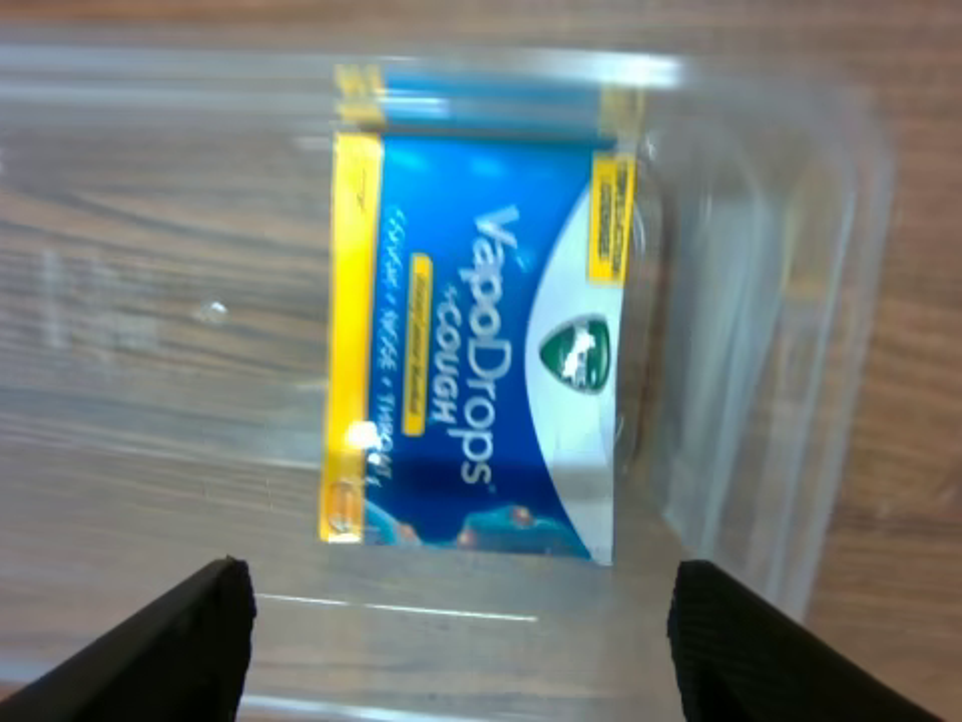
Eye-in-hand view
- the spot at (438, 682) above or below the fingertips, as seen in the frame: below
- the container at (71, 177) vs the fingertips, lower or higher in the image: higher
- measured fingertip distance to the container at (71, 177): 20.0 centimeters
